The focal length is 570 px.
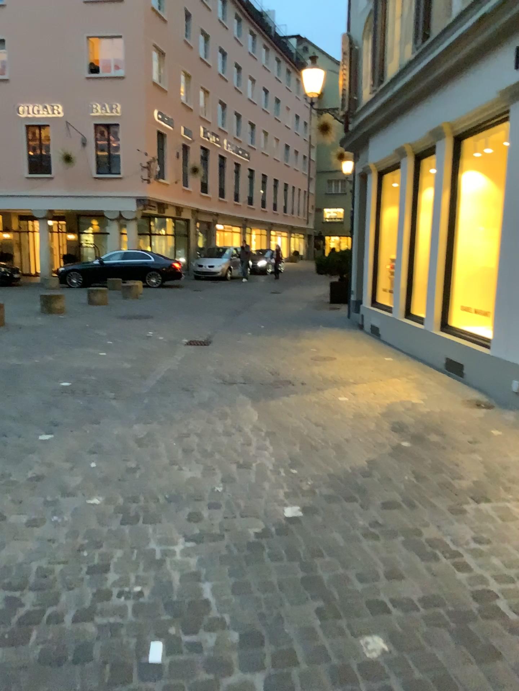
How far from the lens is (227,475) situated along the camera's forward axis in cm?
337

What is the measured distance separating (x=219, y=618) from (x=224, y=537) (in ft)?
1.91

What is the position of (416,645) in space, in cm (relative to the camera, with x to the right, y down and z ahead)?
(53, 103, 191)

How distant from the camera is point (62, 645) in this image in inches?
75.0

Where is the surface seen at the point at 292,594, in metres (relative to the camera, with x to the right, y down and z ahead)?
(0.13, 0.99, 2.21)

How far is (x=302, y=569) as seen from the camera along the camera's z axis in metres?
2.37

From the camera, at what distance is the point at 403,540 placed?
2604 mm

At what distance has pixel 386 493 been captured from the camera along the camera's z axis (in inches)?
122

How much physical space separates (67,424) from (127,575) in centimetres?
221

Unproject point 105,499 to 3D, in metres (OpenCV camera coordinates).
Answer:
(-0.82, 0.86, 3.05)

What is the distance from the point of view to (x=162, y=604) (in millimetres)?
2137

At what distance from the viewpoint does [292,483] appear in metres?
3.25

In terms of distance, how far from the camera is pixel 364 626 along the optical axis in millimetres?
2014

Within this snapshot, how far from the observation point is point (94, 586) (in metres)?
2.26

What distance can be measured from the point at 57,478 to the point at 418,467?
2159 millimetres
